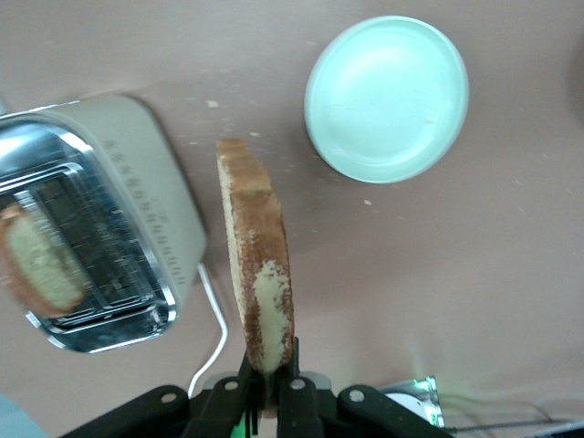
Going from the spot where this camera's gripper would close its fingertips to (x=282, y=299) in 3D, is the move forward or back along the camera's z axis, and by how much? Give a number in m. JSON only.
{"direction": "back", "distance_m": 0.057}

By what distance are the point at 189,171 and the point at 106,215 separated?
0.184 metres

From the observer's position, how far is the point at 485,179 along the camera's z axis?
1.659 ft

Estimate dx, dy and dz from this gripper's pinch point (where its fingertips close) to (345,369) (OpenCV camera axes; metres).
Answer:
(0.104, 0.209, 0.489)

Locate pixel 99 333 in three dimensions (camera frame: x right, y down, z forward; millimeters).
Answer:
(-207, 118, 373)

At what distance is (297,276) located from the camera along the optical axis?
0.565m

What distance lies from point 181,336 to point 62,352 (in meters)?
0.214

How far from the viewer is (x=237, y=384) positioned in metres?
0.117

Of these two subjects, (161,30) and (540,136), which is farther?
(540,136)

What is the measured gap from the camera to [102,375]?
2.101ft

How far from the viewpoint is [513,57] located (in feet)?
1.443

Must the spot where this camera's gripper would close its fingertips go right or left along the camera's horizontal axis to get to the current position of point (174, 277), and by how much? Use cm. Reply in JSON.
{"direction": "left", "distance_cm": 11.7}

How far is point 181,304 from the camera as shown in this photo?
380 millimetres

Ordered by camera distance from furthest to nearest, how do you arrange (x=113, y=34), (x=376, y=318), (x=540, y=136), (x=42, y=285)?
(x=376, y=318) → (x=540, y=136) → (x=113, y=34) → (x=42, y=285)

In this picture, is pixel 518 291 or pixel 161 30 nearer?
pixel 161 30

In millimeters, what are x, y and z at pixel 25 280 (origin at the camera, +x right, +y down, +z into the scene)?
(-227, 49, 295)

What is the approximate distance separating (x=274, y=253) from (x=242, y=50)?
39.4 cm

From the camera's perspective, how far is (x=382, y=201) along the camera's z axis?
515 mm

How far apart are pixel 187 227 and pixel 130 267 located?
4.33 inches

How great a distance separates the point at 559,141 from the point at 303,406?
555mm

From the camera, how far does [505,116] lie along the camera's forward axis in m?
0.469

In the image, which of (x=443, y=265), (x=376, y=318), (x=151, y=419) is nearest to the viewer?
(x=151, y=419)

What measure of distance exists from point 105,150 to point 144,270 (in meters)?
0.118

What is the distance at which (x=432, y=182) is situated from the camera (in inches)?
19.88

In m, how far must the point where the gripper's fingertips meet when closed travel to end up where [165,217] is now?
0.266

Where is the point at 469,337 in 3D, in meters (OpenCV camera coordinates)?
(0.313, 0.205, 0.630)

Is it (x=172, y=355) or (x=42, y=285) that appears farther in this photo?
(x=172, y=355)
